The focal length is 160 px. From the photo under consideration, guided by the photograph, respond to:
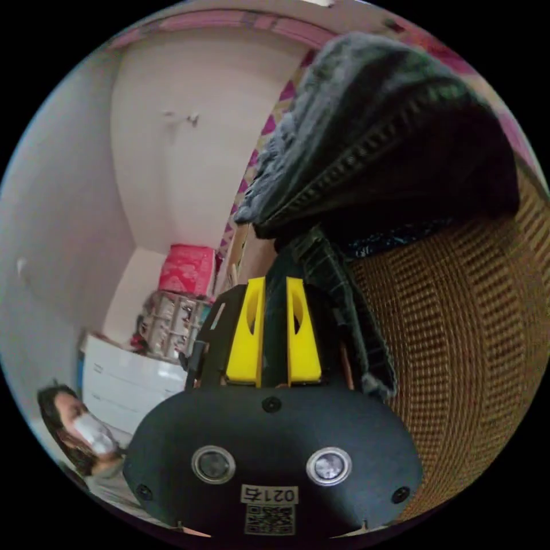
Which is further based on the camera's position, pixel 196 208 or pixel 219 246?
pixel 219 246

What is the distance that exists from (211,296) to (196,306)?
47.4cm

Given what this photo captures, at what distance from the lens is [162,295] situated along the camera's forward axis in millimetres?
3040

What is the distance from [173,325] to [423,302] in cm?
377.0

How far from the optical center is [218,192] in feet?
6.823

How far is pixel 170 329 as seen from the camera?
2.867 metres

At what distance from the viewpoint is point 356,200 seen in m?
0.167

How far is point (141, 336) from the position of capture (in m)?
2.523

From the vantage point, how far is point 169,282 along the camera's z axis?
2.866 metres

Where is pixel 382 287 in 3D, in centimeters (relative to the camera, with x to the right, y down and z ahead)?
(13.7, 1.0, 18.7)

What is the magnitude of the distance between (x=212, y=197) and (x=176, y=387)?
3249 millimetres

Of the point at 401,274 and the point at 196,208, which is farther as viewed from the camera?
the point at 196,208

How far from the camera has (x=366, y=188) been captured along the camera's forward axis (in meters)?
0.145

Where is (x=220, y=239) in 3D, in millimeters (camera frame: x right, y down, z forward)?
(-1100, -794, 3011)

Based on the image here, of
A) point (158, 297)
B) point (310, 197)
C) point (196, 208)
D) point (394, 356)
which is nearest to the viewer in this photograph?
point (394, 356)

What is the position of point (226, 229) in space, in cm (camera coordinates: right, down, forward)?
(-92.3, -90.8, 277.1)

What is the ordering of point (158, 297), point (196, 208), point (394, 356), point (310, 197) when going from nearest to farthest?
point (394, 356) → point (310, 197) → point (196, 208) → point (158, 297)

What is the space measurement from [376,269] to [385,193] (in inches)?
4.10

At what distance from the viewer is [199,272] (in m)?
3.103

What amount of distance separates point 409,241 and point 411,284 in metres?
0.053

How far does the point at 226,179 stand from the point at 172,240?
2017 millimetres

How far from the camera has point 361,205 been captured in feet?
0.567

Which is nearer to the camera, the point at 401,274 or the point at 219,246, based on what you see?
the point at 401,274
